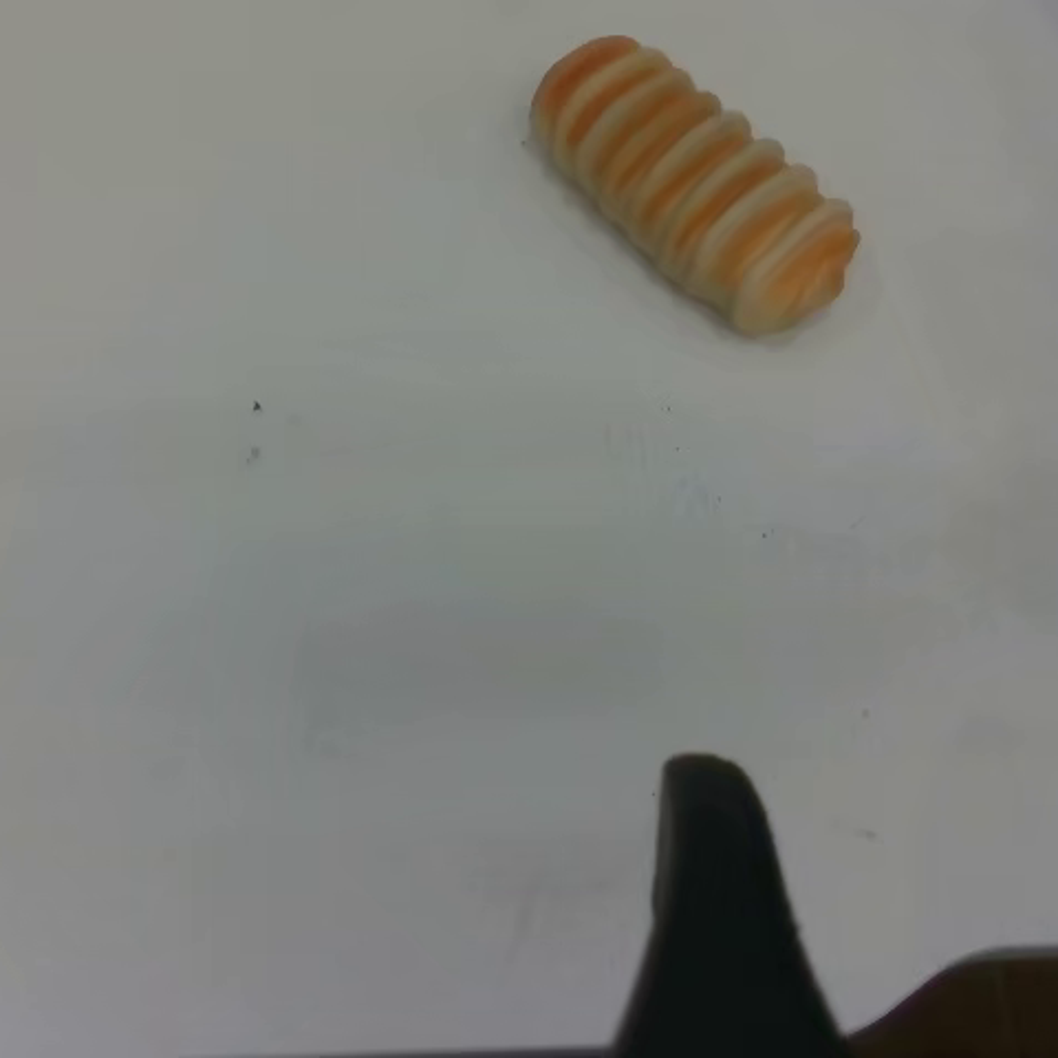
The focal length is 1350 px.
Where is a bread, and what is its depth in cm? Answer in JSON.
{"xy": [697, 184], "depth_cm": 50.1}
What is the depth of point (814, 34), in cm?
58.2
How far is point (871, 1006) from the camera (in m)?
0.40
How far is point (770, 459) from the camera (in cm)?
49.0
